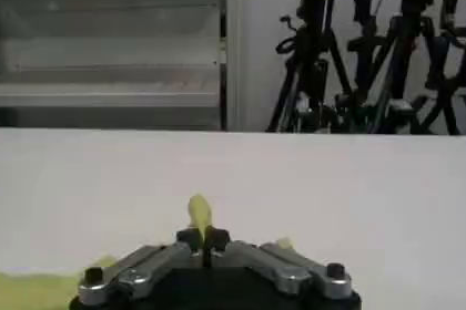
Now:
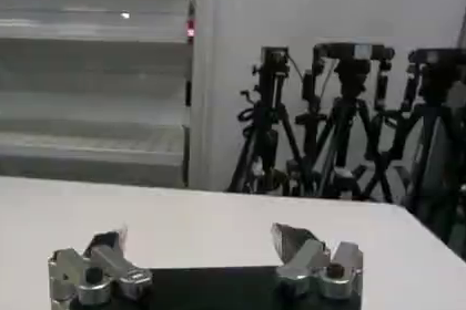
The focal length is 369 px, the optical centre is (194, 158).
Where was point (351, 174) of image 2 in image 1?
[409, 106]
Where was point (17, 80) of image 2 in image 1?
[33, 25]
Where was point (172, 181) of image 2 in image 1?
[208, 123]
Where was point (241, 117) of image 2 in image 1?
[279, 50]
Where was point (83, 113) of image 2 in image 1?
[107, 57]
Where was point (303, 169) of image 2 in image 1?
[354, 104]
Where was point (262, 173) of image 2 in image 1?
[308, 110]
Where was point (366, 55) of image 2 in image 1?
out of view
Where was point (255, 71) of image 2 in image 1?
out of view
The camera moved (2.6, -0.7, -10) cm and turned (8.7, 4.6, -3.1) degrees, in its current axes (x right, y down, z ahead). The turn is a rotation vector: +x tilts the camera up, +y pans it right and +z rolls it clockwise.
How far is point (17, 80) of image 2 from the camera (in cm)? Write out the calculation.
In image 1: (33, 25)
Lens distortion: small
With the camera's turn undone = (33, 25) rotated by (-8.7, -4.6, 3.1) degrees = (10, 73)
Disparity in x = 10 - 17 = -7 px, too small to triangulate
Depth: about 150.8 cm
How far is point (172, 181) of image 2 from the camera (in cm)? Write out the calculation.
In image 1: (208, 123)
Lens distortion: small
With the camera's turn undone = (208, 123) rotated by (-8.7, -4.6, 3.1) degrees = (179, 179)
Disparity in x = 179 - 172 = 7 px, too small to triangulate
Depth: about 150.8 cm
